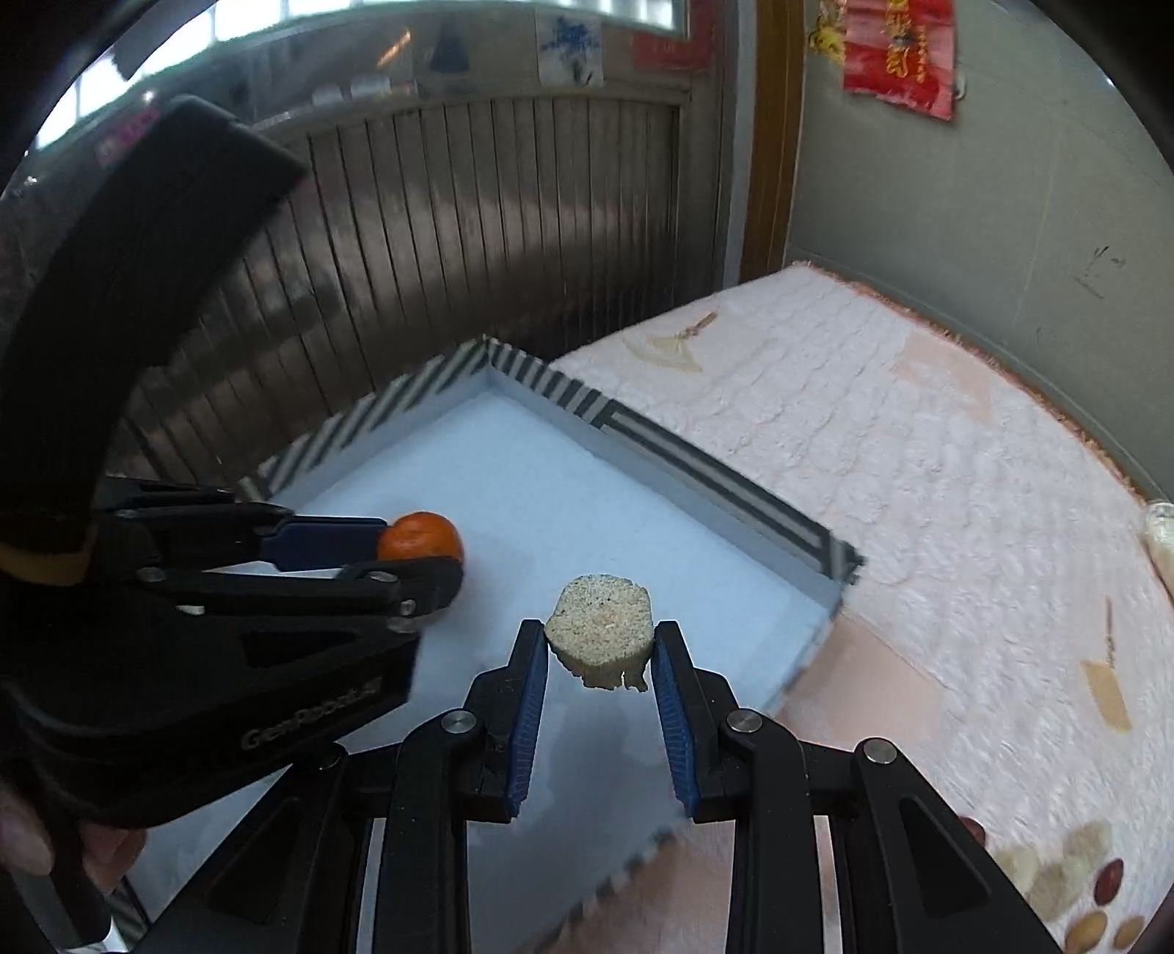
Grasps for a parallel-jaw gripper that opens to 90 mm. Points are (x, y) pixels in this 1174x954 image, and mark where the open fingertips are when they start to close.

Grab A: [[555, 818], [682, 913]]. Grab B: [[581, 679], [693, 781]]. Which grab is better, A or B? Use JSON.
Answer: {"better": "A", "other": "misses"}

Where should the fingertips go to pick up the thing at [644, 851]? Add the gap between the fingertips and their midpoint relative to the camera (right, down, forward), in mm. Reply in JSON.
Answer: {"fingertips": [[597, 829], [664, 879]], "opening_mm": 26, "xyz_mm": [12, 98, 105]}

